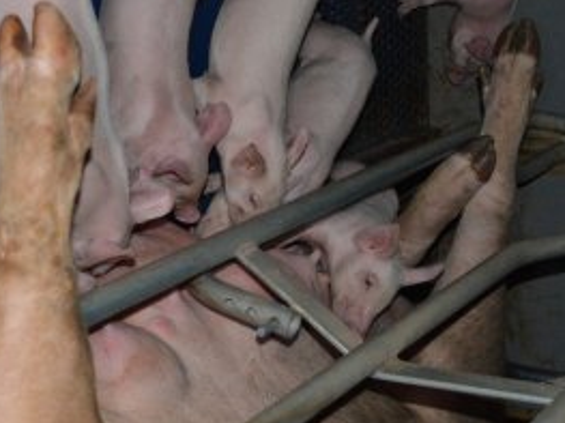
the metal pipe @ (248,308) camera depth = 1.207 metres
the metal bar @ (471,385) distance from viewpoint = 1.107 metres
